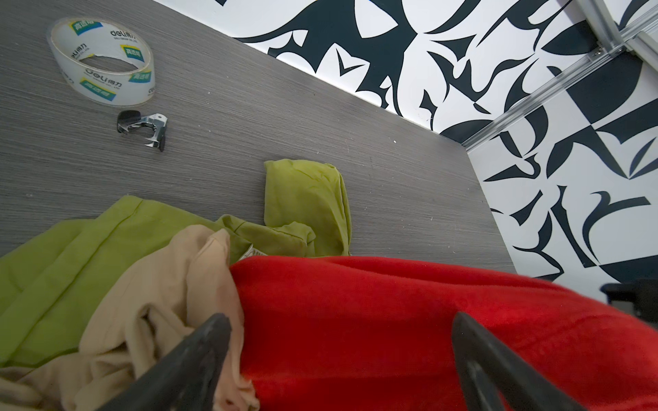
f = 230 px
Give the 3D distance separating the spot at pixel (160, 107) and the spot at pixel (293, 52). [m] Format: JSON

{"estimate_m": 0.323}

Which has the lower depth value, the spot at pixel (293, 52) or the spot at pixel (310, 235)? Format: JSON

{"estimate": "spot at pixel (310, 235)"}

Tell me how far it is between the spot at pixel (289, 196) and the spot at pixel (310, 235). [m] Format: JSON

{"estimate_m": 0.060}

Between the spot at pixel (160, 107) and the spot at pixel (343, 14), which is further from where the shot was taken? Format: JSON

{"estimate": "spot at pixel (343, 14)"}

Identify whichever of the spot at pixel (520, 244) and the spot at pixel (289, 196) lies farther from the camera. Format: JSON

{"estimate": "spot at pixel (520, 244)"}

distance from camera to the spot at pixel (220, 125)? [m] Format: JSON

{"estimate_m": 0.363}

